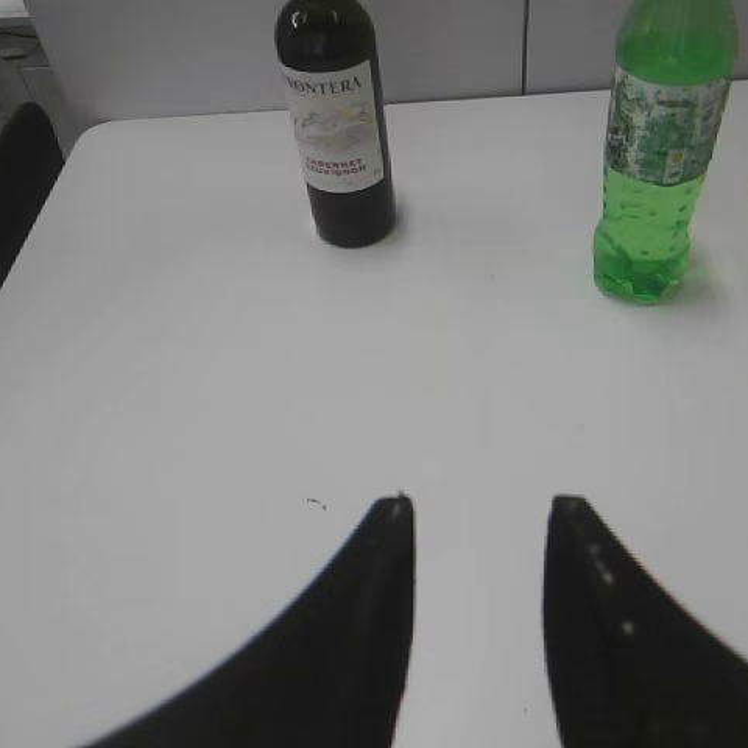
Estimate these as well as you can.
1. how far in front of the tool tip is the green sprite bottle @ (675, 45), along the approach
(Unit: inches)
12.1 inches
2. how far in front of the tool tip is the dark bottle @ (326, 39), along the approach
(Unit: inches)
15.2 inches
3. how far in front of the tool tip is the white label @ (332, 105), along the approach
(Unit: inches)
15.6 inches
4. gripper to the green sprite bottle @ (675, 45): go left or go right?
Right
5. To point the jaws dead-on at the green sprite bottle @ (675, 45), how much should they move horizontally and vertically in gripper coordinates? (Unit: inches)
3.9 inches to the right, 3.2 inches up
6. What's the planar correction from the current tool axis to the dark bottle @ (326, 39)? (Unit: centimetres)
8.6 centimetres to the left, 8.7 centimetres up
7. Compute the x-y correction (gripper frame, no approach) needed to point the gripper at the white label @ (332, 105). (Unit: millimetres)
86 millimetres to the left, 50 millimetres up
